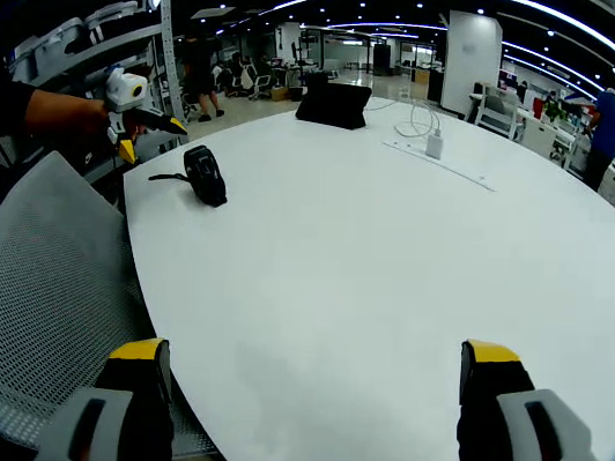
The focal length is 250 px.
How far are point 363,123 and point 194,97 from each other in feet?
14.040

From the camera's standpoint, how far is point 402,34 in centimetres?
439.6

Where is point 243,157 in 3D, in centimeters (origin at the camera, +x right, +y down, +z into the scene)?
(-14.7, -16.7, 53.2)

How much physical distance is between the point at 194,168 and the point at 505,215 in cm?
54.2

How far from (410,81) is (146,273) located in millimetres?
6498

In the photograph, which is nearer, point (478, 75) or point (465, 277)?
point (465, 277)

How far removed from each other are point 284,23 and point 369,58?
7.670ft

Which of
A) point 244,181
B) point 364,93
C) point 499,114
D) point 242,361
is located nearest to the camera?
point 242,361

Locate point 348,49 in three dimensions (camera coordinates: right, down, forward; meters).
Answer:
(1.019, -4.507, 4.821)

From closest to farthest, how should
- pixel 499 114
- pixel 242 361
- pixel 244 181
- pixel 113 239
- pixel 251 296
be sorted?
pixel 242 361, pixel 251 296, pixel 113 239, pixel 244 181, pixel 499 114

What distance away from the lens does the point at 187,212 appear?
1.235 feet

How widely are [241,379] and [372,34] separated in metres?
7.179

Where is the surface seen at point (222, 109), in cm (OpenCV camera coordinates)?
(-167.2, -238.7, 420.5)

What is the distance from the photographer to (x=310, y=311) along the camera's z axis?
23.5cm

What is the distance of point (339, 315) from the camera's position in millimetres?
230

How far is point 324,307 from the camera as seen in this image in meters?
0.238

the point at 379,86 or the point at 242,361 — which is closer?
the point at 242,361

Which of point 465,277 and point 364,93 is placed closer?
point 465,277

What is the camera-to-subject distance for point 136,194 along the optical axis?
0.445 metres

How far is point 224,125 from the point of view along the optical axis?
3.327 m

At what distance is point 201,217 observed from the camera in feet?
1.188

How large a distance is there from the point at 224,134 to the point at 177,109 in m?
0.545

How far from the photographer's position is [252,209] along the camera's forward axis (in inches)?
14.57
